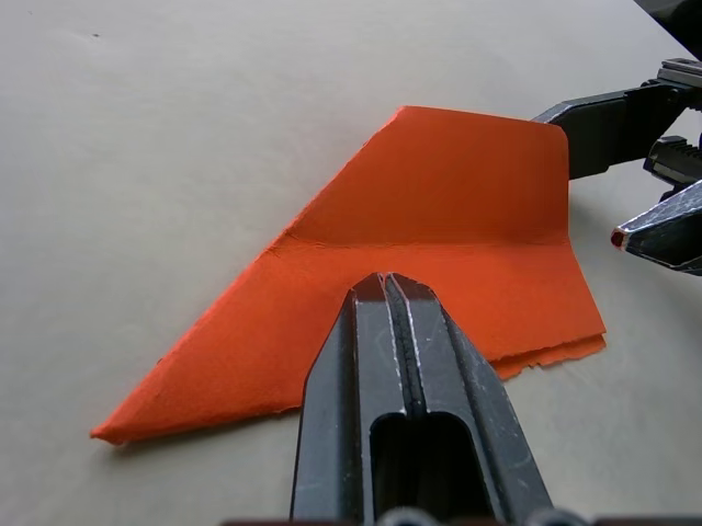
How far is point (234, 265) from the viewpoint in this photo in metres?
0.11

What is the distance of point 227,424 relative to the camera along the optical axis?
3.33 inches

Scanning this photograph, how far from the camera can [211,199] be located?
0.383 feet

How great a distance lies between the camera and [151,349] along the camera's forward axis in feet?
0.29

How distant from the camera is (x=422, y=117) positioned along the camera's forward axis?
12.8 cm

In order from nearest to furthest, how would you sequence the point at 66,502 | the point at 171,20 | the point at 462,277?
the point at 66,502
the point at 462,277
the point at 171,20

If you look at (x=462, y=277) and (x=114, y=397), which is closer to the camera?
(x=114, y=397)

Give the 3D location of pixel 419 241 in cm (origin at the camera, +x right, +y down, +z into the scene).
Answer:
(1.9, -0.5, 12.2)

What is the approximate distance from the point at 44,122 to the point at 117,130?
17mm

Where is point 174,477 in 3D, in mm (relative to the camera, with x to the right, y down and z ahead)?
(-32, 40, 78)

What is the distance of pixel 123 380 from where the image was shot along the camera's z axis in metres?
0.08

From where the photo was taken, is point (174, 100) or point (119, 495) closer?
point (119, 495)

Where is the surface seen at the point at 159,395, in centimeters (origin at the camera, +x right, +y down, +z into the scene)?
(-3.5, 2.5, 7.9)

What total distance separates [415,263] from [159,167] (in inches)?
2.90

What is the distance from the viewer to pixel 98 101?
11.9cm

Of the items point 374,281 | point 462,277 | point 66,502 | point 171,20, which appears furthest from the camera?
point 171,20

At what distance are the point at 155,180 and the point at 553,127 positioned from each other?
126 mm

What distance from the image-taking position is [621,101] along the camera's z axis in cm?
16.6

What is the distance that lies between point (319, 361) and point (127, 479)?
0.04m

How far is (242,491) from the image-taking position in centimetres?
8.2

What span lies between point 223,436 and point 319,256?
4.4 centimetres

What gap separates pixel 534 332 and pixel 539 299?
0.01 m

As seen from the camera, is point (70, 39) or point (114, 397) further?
point (70, 39)
